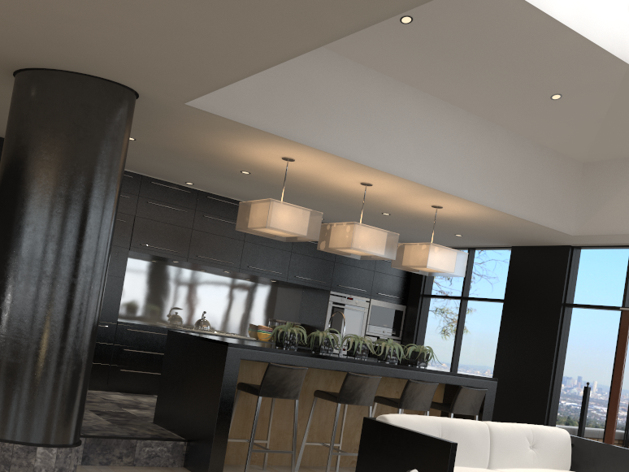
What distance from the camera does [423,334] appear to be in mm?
10336

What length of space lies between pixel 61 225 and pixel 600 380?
598cm

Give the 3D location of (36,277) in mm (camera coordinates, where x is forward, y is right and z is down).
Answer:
(4842, -1860, 281)

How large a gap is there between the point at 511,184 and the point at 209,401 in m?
3.80

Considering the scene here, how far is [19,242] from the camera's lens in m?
4.90

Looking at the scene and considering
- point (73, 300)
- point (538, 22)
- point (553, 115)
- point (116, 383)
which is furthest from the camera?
point (116, 383)

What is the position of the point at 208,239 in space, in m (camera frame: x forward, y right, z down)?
(8.81, -1.29, 0.05)

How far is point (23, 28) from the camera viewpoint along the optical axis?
4.36 metres

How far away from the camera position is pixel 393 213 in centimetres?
827

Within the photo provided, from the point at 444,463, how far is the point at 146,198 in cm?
546

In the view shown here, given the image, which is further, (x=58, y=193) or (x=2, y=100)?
(x=2, y=100)

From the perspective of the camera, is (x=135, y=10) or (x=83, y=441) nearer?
(x=135, y=10)

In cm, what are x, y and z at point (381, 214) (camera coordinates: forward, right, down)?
(845, 79, -25)

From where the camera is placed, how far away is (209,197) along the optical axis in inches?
347

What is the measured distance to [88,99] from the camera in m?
5.02

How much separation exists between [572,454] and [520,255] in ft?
12.9

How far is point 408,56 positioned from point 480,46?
0.59 metres

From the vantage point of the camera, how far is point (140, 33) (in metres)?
4.14

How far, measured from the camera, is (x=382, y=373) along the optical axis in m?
6.31

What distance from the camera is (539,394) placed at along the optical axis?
836 cm

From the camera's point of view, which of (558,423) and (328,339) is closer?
(328,339)

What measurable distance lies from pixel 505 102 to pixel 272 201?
2470mm

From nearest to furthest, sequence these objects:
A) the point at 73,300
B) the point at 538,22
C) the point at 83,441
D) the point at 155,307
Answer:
the point at 73,300 → the point at 83,441 → the point at 538,22 → the point at 155,307
